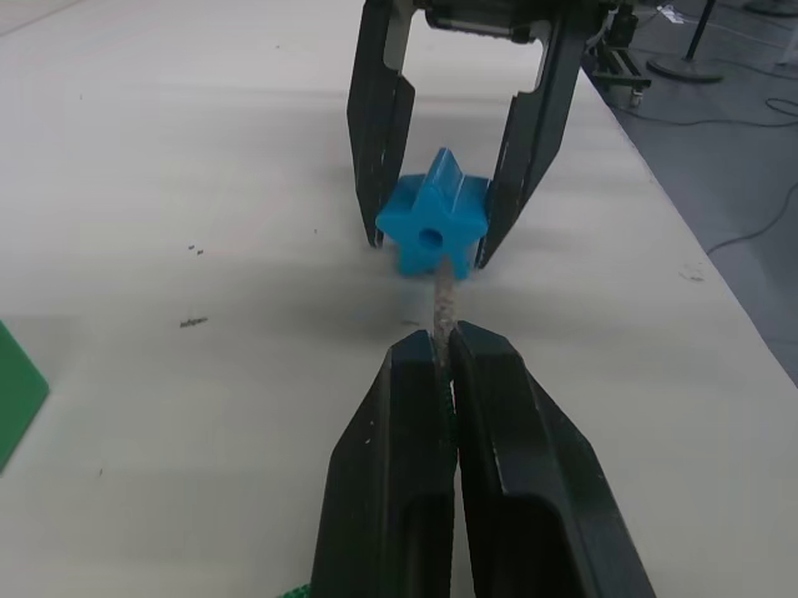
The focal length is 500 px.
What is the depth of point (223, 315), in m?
0.143
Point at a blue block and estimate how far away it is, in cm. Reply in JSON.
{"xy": [433, 227], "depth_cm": 14.5}
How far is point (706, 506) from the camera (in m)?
0.106
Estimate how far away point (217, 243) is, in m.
0.168
